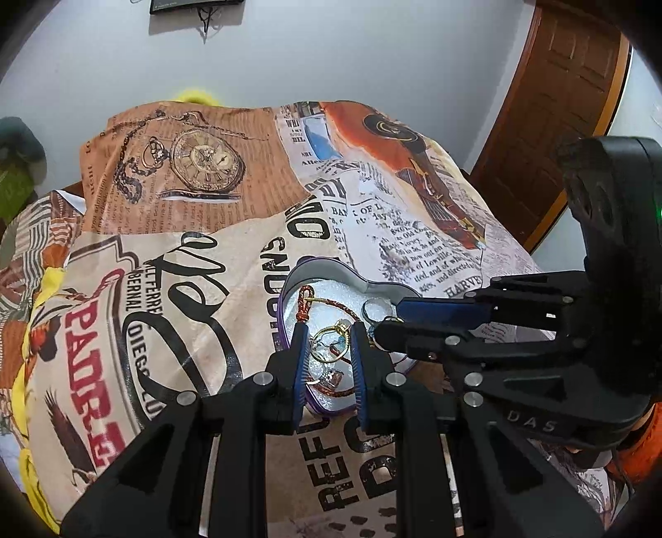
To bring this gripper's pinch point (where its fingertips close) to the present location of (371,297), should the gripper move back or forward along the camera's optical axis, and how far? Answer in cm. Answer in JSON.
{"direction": "forward", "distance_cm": 4.5}

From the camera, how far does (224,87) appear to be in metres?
0.858

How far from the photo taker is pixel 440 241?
0.240 metres

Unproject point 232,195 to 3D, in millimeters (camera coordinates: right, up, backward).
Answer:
(-148, 106, -350)

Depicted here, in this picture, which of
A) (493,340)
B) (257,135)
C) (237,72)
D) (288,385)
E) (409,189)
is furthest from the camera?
(237,72)

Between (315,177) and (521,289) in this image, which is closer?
(521,289)

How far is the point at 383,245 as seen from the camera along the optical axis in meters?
0.241

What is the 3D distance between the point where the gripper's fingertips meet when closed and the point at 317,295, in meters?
0.040

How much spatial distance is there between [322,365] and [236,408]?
81 mm

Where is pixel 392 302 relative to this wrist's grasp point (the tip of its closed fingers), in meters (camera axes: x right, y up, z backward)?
(0.044, 0.009, -0.046)

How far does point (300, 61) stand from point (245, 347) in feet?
4.106

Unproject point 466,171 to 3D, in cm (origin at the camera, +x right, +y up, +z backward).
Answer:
(118.7, 83.6, -191.2)

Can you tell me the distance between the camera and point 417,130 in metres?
1.452

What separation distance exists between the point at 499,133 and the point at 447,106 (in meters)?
0.535

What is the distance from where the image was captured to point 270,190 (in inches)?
15.14

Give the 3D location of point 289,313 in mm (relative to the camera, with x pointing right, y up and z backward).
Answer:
(-26, -29, -152)

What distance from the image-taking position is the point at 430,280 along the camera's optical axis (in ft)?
0.707

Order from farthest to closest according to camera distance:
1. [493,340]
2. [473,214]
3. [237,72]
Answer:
[237,72] > [473,214] > [493,340]

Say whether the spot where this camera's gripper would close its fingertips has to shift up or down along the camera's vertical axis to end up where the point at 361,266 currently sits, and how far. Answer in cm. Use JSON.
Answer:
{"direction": "up", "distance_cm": 3.5}

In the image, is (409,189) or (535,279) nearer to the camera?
(535,279)

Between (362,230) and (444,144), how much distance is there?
183.1cm

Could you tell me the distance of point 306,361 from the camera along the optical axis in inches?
3.76

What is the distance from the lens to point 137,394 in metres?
0.109

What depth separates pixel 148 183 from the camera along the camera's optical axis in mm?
269

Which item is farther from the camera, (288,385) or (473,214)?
(473,214)

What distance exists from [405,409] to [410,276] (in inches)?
6.54

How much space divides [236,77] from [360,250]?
112.5 centimetres
